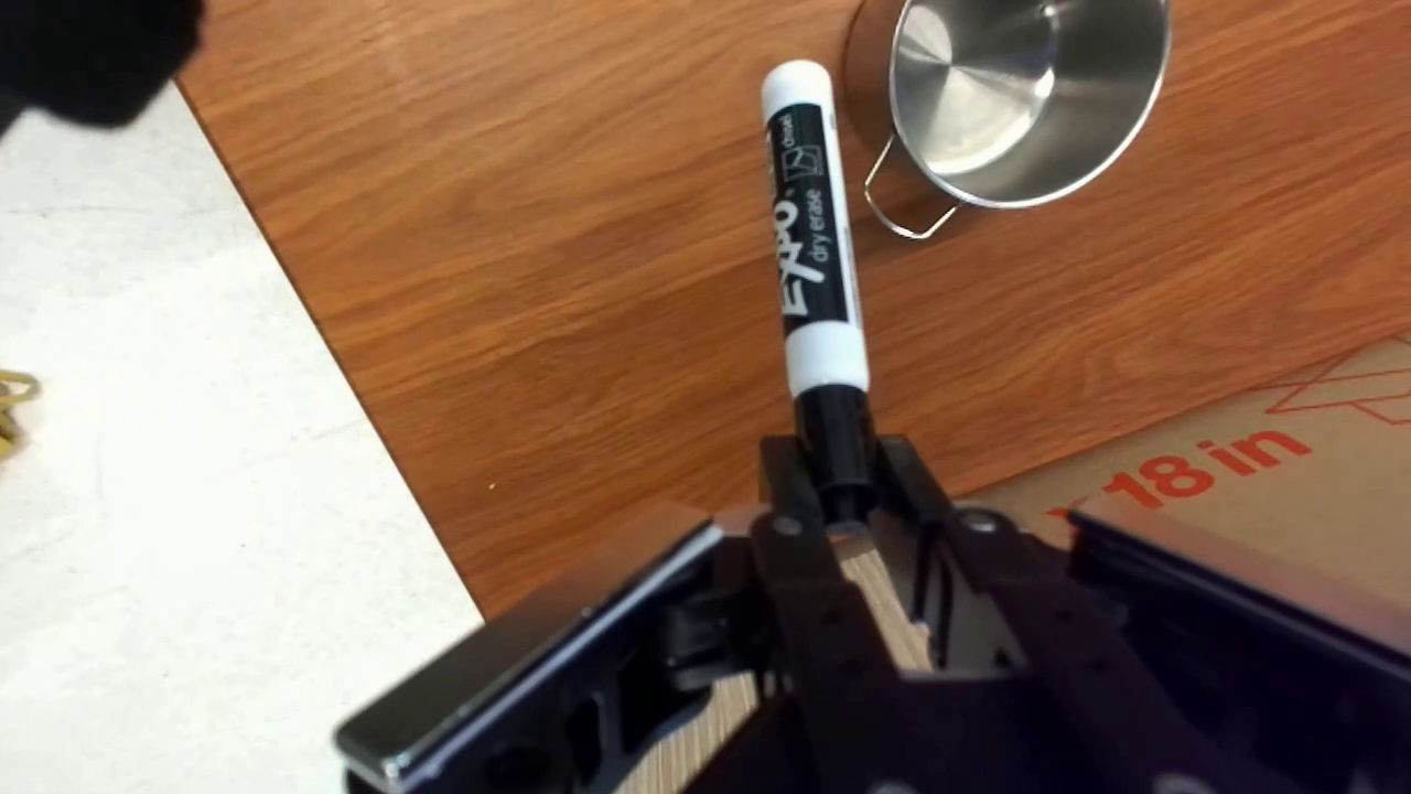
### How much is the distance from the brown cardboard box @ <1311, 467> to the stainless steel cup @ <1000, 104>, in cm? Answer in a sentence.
The stainless steel cup @ <1000, 104> lies at a distance from the brown cardboard box @ <1311, 467> of about 19.3 centimetres.

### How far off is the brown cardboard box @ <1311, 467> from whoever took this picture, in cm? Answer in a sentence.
The distance between the lens and the brown cardboard box @ <1311, 467> is 32.6 centimetres.

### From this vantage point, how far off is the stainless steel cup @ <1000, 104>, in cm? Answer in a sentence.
The z-distance from the camera to the stainless steel cup @ <1000, 104> is 33.2 centimetres.

